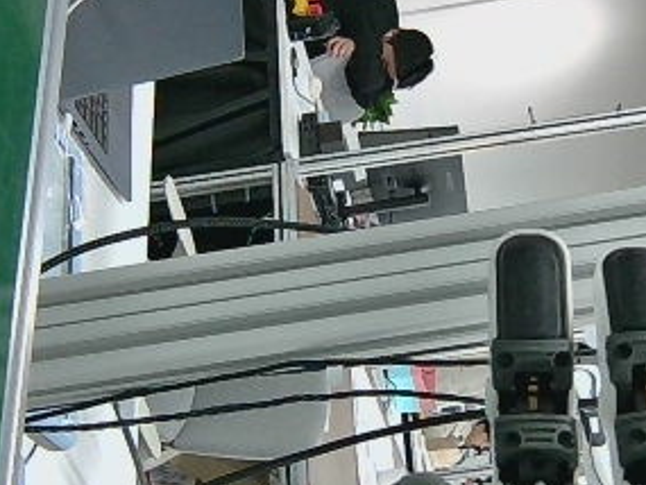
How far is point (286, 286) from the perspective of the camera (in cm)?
52.1

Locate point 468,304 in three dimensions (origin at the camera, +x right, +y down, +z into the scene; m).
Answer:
(0.070, 0.030, 0.501)

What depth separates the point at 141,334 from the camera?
52.5 cm

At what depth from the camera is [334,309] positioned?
0.514 m

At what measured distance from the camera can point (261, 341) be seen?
1.688 feet

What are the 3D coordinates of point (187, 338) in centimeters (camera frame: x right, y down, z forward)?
(-6.6, 4.7, 51.9)

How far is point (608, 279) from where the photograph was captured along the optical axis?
0.842 ft

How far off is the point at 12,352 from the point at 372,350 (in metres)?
0.192

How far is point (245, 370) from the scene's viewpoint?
521 millimetres

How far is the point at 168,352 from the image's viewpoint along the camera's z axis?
0.520m

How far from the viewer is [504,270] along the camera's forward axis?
0.244 meters

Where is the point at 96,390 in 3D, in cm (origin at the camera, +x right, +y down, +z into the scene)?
(-11.2, 7.4, 53.4)

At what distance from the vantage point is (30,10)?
1.458 feet
